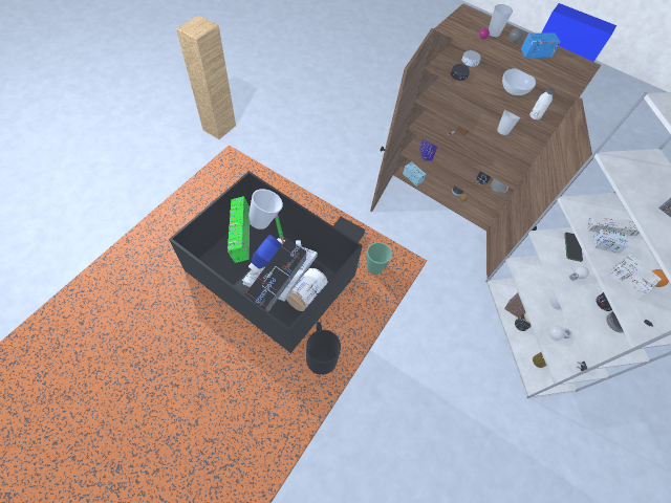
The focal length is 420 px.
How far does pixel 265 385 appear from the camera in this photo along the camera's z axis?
1072 millimetres

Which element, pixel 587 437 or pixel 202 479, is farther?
pixel 587 437

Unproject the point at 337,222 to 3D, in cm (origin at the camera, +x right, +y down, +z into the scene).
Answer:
(0.5, -9.0, 130.8)

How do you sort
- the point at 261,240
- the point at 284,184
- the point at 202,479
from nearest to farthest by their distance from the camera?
the point at 202,479
the point at 261,240
the point at 284,184

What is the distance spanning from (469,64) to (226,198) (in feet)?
4.89

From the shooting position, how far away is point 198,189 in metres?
1.37

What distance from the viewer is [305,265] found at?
1.19 m

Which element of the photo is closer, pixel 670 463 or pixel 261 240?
pixel 261 240

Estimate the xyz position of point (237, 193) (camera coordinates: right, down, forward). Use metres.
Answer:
(-0.283, -0.168, 1.213)

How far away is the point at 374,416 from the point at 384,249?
104.5cm

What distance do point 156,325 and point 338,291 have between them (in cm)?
49.9

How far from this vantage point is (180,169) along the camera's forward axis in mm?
2594

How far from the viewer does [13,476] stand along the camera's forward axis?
93.3 cm

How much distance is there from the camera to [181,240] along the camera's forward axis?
1.11 metres

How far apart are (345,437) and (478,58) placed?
6.207ft

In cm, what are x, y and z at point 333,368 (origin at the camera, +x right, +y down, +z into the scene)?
(-0.4, 30.5, 109.4)

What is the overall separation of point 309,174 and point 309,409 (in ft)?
5.99

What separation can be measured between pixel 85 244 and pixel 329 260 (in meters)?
1.68

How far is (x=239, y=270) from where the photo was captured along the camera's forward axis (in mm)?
1229

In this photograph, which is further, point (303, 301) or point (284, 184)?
point (284, 184)

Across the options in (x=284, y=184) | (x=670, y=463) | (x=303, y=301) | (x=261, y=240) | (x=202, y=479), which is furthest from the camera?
(x=670, y=463)

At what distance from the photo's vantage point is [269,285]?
40.19 inches

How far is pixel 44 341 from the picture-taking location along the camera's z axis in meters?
1.09
